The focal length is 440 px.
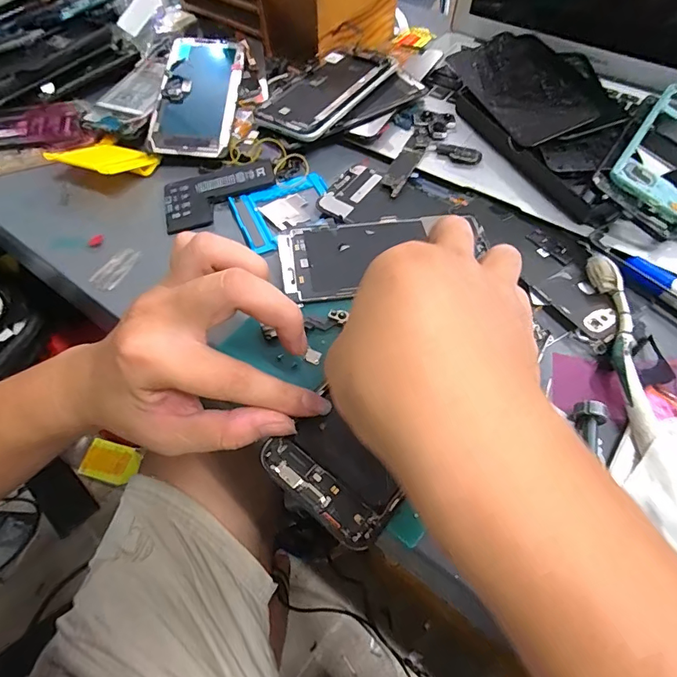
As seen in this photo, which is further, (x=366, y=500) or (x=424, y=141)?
(x=424, y=141)

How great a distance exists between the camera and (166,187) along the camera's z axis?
15.22 inches

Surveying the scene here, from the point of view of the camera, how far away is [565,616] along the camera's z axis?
9.8 cm

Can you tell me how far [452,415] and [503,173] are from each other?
32.4cm

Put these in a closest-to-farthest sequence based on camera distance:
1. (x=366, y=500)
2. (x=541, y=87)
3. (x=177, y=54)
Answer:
(x=366, y=500) → (x=541, y=87) → (x=177, y=54)

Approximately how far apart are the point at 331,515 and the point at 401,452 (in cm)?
11.8

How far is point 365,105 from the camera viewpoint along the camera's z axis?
41.5 cm

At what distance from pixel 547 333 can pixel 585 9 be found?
0.774 metres

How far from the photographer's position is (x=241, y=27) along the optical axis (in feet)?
1.616

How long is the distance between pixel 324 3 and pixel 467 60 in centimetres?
14.7

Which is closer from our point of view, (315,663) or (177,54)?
(177,54)

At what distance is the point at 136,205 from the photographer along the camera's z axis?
14.90 inches

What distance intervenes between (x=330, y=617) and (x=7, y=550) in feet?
2.202

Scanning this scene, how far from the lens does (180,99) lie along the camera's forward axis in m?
0.421

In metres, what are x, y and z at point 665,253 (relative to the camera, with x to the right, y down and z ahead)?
(0.243, -0.063, 0.329)

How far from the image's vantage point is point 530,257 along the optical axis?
1.101ft

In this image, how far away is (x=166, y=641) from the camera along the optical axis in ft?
1.274

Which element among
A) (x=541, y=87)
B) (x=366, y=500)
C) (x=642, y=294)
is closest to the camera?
(x=366, y=500)

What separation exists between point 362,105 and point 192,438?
33.9 cm

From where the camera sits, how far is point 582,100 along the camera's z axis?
1.226ft

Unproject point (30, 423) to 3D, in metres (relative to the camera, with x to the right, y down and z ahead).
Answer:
(-0.192, 0.053, 0.275)

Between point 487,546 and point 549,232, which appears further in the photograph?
point 549,232

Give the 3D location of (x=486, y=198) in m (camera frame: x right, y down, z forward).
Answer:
(0.123, -0.116, 0.367)
